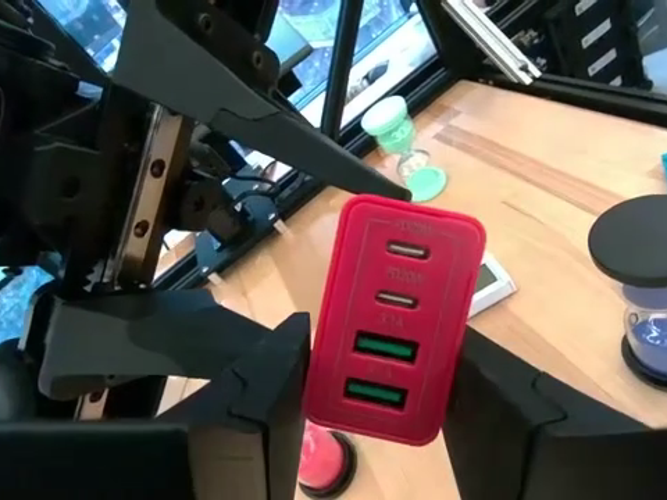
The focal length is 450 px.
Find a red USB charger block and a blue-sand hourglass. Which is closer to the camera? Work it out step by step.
Red USB charger block: at (409, 249), depth ≈ 8.4 cm
Blue-sand hourglass: at (659, 234), depth ≈ 18.6 cm
Depths: 8.4 < 18.6
Closer to the camera: red USB charger block
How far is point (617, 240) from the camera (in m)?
0.194
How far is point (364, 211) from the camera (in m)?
0.084
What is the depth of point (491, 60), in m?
0.507
